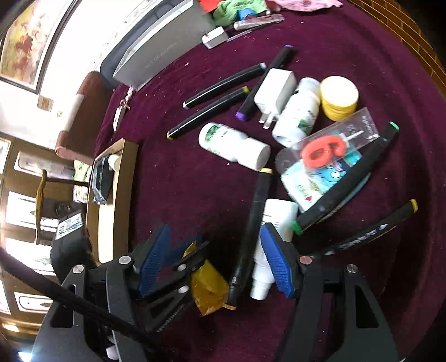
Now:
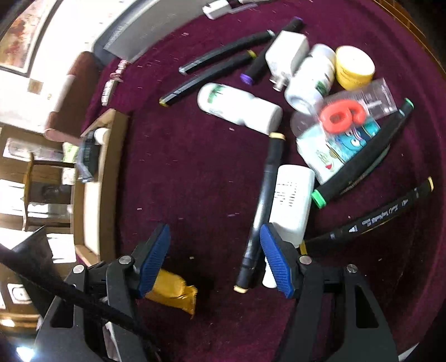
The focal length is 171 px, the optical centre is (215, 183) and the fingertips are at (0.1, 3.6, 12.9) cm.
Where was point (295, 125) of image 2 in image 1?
[280, 162]
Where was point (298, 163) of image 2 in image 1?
[282, 197]
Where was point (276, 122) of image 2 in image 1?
[264, 159]
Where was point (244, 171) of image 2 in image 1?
[237, 203]
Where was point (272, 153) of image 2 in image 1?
[261, 185]
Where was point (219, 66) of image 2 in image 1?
[217, 102]
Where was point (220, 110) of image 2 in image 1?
[216, 150]
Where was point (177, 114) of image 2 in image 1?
[181, 148]
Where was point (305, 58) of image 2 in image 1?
[291, 95]
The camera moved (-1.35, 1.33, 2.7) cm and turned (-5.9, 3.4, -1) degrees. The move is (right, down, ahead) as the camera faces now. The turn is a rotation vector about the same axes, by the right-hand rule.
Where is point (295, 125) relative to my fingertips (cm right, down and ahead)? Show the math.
Match in image 1: (280, 162)
Lens distortion: too large to triangulate
Estimated depth ~ 11.7 cm
Right of the camera ~ 6.2 cm
Down from the camera ~ -4.5 cm
Offset = (right, down, depth) - fingertips = (6.2, -4.5, 11.7) - (0.1, 3.6, 12.9) = (6.1, -8.1, -1.2) cm
Between the fingers? no
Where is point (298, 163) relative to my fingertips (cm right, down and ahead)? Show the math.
Match in image 1: (282, 197)
Lens distortion: too large to triangulate
Estimated depth ~ 13.4 cm
Right of the camera ~ 7.1 cm
Down from the camera ~ -1.7 cm
Offset = (right, down, depth) - fingertips = (7.1, -1.7, 13.4) - (0.1, 3.6, 12.9) = (7.0, -5.3, 0.5) cm
Between the fingers? no
